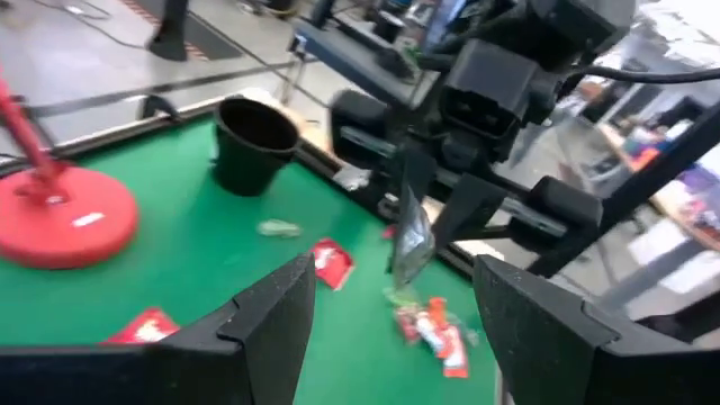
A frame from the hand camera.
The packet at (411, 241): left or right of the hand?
right

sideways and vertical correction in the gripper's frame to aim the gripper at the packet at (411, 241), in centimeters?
1.7 right, 3.4 down

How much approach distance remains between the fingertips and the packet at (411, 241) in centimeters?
9.2

